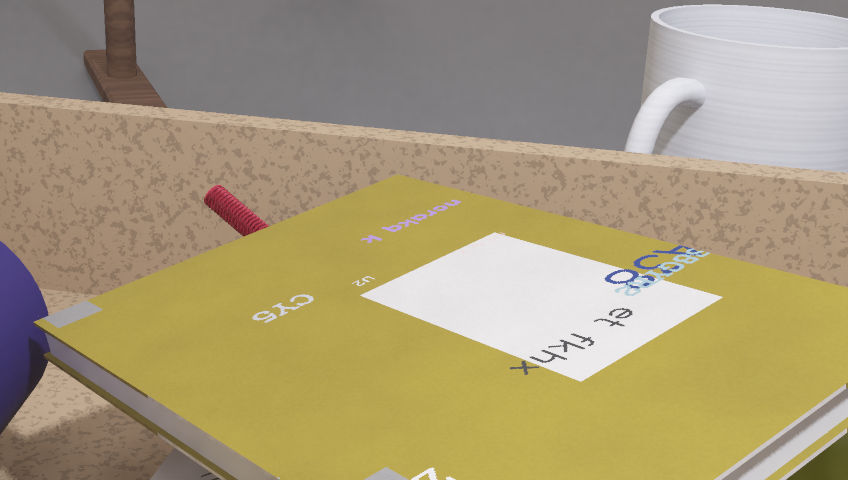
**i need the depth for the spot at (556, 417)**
It's roughly 222mm from the lens.

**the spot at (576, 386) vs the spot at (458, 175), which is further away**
The spot at (458, 175) is the farther one.

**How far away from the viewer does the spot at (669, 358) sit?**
Approximately 237mm.

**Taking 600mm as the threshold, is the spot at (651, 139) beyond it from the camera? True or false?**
false

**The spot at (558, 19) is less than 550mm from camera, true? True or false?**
false

